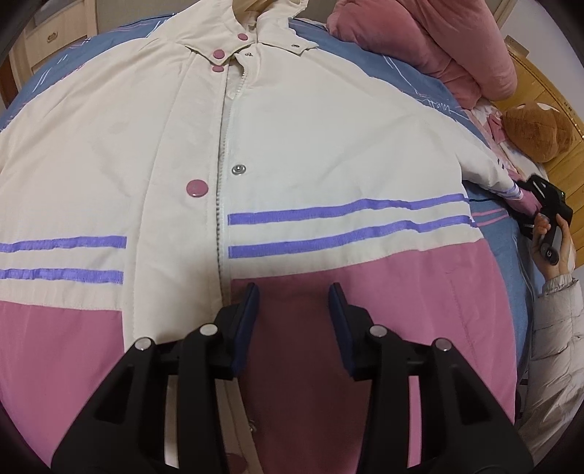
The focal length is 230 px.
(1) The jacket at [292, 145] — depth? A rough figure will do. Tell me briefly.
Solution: About 7 inches from the camera.
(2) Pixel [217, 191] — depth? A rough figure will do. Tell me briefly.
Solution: About 6 inches from the camera.
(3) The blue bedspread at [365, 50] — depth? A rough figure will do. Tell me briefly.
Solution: About 18 inches from the camera.
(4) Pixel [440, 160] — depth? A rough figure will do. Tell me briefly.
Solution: About 7 inches from the camera.
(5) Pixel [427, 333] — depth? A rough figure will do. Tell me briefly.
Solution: About 4 inches from the camera.
